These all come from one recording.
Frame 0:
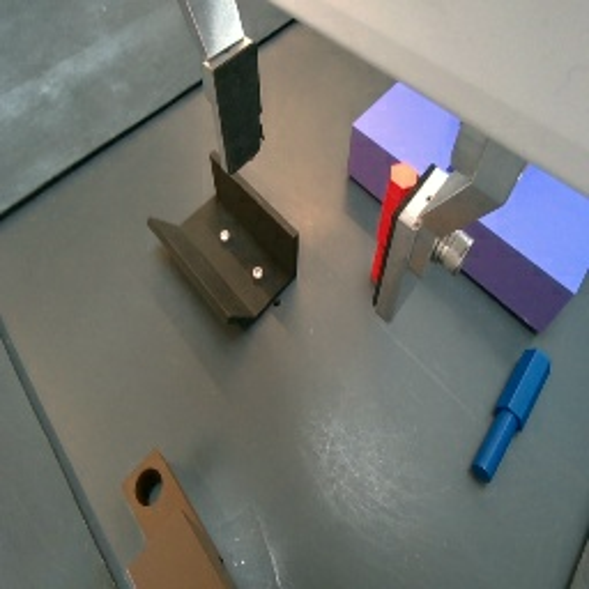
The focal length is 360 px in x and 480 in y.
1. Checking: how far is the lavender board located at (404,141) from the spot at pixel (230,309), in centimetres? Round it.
22 centimetres
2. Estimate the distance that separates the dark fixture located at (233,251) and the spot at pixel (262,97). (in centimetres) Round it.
roughly 21 centimetres
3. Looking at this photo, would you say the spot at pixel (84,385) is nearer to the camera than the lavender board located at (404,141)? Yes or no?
yes
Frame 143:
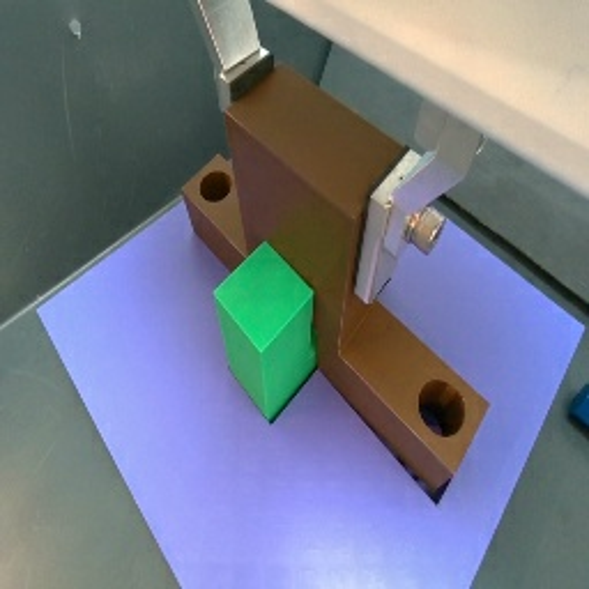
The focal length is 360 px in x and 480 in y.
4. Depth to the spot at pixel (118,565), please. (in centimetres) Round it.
Around 19 centimetres.
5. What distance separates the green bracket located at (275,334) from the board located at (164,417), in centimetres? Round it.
It's about 8 centimetres.
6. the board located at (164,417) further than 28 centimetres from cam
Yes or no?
no
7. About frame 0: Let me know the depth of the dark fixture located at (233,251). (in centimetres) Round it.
Maybe 36 centimetres.
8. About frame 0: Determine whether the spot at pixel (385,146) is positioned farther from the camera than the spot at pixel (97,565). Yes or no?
yes
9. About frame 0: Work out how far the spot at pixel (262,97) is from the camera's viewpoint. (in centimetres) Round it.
Approximately 48 centimetres.
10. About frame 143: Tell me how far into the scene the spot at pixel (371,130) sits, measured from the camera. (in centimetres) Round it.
Around 12 centimetres.
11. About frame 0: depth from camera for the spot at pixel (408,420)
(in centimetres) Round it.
Its depth is about 30 centimetres.
